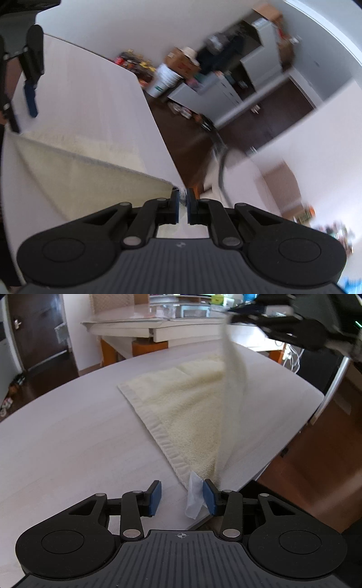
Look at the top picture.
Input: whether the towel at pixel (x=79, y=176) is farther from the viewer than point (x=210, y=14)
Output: No
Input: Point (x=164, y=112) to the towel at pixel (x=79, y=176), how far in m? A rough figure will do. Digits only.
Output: 2.0
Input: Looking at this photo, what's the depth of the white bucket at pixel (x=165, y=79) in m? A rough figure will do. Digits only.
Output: 1.9
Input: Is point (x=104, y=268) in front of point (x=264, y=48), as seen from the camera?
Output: Yes
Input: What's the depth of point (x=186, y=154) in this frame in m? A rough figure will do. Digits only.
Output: 2.0
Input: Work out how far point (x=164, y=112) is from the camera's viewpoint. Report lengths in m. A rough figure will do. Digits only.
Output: 2.1
